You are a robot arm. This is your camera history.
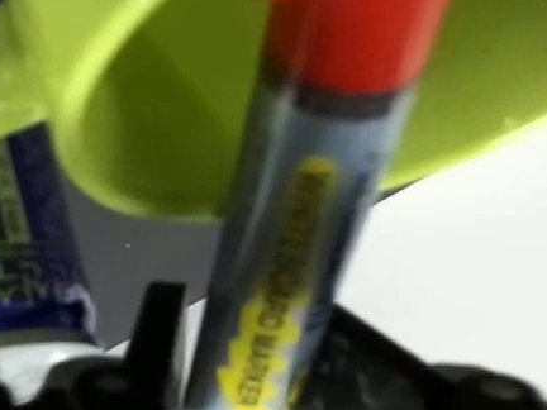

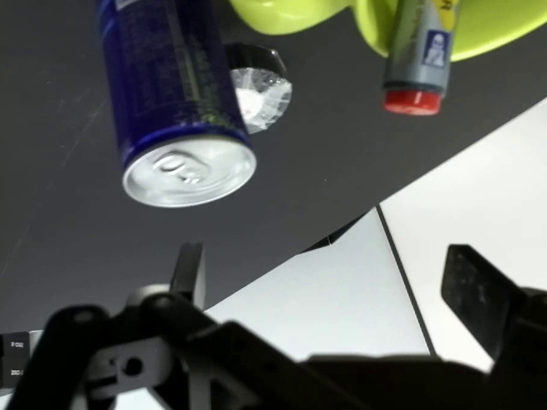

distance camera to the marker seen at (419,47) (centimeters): 14
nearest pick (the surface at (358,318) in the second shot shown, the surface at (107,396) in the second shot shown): surface at (107,396) in the second shot shown
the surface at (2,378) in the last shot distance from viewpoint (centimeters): 110
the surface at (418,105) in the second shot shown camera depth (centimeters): 14
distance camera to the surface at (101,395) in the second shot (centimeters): 11
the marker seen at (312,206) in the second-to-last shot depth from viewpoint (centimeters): 12
